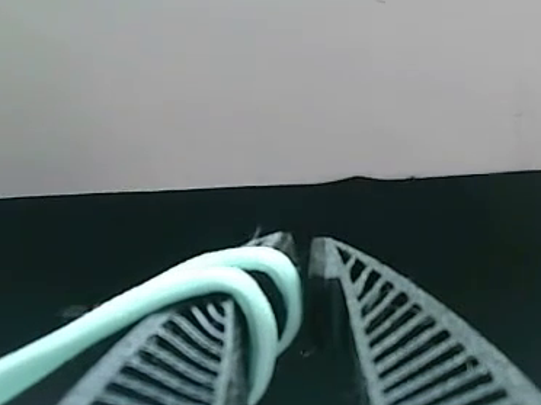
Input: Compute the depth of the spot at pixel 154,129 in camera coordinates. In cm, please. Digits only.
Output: 47.9
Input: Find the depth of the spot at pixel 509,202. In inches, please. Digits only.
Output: 19.0
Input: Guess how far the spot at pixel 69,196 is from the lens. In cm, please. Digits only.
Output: 50.4
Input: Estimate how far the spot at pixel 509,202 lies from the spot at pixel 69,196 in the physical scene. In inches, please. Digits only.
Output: 12.8
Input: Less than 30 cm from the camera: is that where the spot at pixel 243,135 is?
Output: Nope.
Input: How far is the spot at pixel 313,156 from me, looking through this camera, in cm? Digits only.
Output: 51.4
